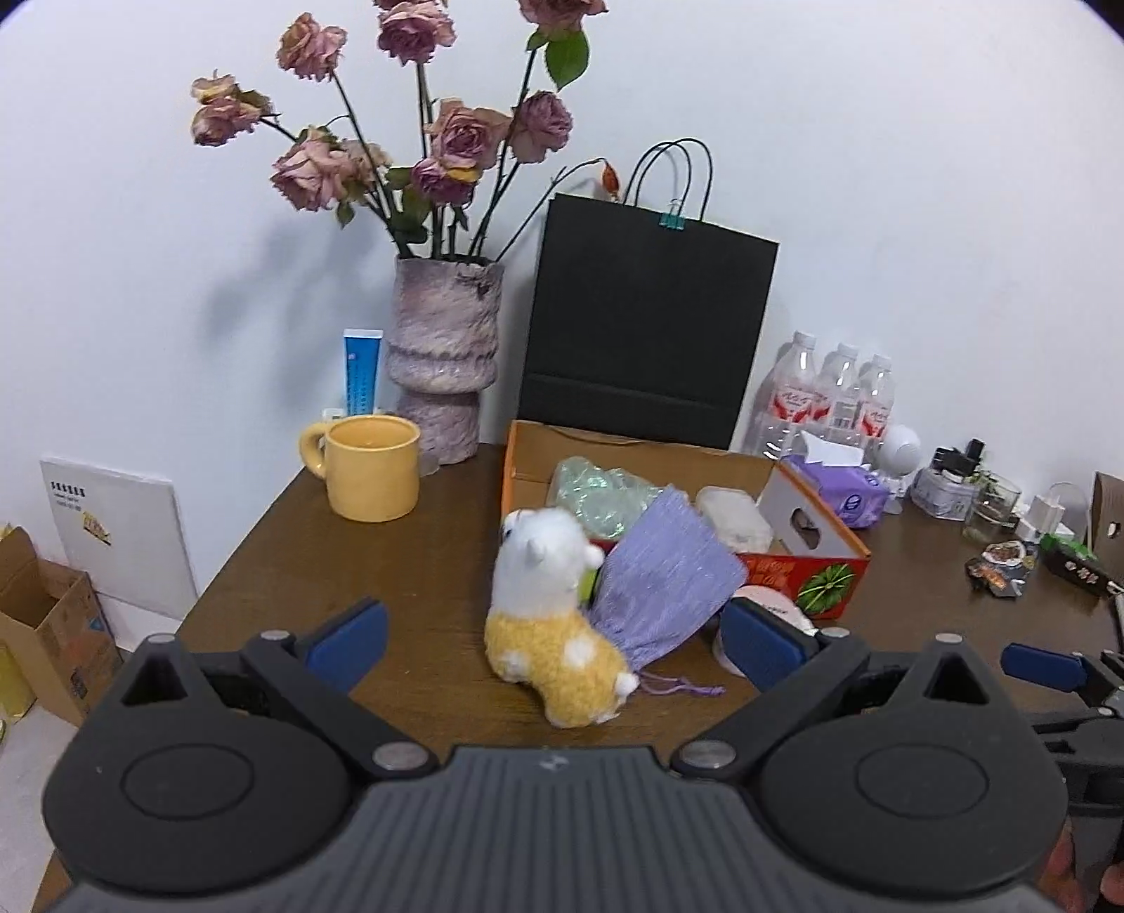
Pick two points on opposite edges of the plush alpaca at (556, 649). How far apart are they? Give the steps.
True span ~ 13.8 cm
Edges: (517, 510), (579, 727)
Span in pixels = sqrt((579 - 517)**2 + (727 - 510)**2) = 226 px
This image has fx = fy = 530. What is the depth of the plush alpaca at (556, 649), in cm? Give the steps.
Distance from the camera = focal length * true span / span in pixels = 530 * 13.8 / 226 = 32.4 cm
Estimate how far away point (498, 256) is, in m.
0.579
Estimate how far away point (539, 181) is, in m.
0.584
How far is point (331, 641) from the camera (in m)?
0.105
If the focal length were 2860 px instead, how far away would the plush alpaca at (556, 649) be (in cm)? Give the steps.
Distance from the camera = focal length * true span / span in pixels = 2860 * 13.8 / 226 = 174.6 cm
